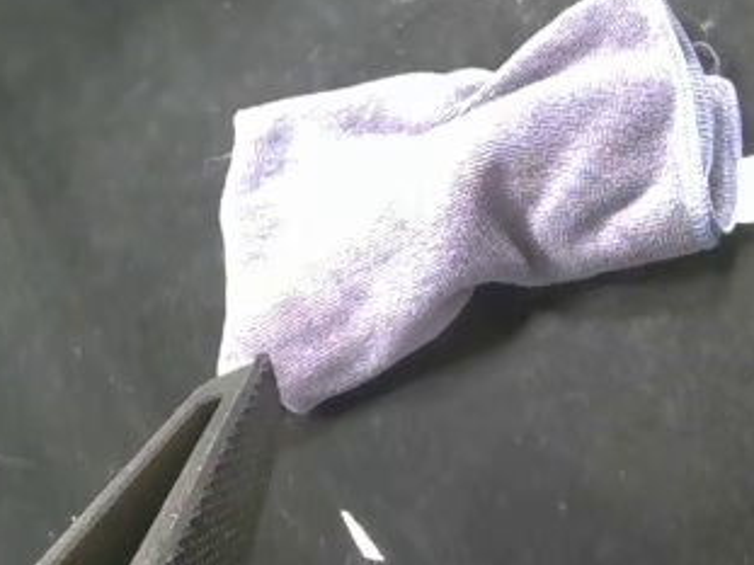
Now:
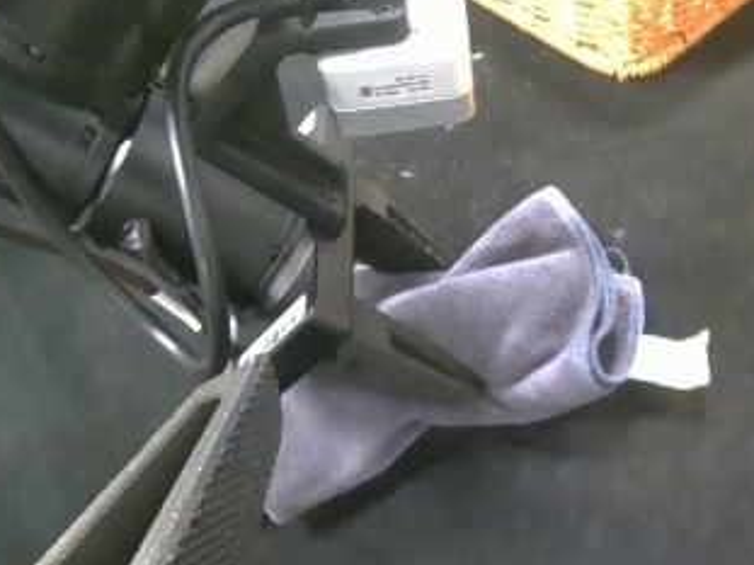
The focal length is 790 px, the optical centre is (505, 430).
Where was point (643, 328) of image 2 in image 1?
[741, 150]
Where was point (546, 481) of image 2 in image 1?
[613, 344]
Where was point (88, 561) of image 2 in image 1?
on the gripper
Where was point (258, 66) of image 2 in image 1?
out of view
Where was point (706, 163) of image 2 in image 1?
out of view
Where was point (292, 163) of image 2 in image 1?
out of view
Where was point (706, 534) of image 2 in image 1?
out of view
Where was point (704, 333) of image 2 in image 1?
out of view
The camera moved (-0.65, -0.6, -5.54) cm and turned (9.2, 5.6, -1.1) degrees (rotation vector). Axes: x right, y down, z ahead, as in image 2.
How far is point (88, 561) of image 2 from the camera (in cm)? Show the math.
Match in image 1: it moves with the camera, so can't triangulate
Estimated depth ≈ 8.8 cm
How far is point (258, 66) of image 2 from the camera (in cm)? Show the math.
Match in image 1: out of view, so can't triangulate
Estimated depth ≈ 23.1 cm
